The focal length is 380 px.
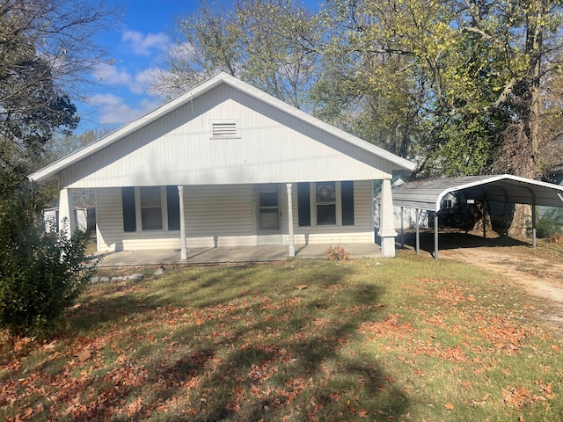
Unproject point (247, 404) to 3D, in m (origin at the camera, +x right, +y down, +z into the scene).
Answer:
(-0.33, 1.87, 3.62)

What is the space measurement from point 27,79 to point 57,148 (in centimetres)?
3011

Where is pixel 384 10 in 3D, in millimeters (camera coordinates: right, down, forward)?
(4536, -8782, 16469)

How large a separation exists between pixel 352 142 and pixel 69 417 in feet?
29.5

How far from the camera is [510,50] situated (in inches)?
554

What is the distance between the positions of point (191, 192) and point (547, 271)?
10503 millimetres

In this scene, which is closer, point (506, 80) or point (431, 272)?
point (431, 272)

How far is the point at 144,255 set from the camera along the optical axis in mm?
11711

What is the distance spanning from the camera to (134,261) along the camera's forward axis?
10781 mm

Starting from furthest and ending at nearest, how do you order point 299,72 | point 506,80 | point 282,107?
point 299,72 > point 506,80 > point 282,107

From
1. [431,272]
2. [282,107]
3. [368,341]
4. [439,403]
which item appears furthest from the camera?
[282,107]

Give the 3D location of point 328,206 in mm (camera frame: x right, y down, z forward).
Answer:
(1613, -166, 12867)

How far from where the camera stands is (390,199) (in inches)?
434

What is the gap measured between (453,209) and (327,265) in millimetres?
12993

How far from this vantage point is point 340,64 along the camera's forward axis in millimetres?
17891

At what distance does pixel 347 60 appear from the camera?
56.5ft

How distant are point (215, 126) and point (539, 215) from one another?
1490 cm

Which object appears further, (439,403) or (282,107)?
(282,107)

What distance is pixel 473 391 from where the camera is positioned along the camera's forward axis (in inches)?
149

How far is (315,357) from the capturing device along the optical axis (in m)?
4.56

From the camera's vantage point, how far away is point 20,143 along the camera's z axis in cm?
1539

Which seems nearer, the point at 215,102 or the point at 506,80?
the point at 215,102

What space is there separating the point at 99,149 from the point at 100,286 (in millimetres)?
3943
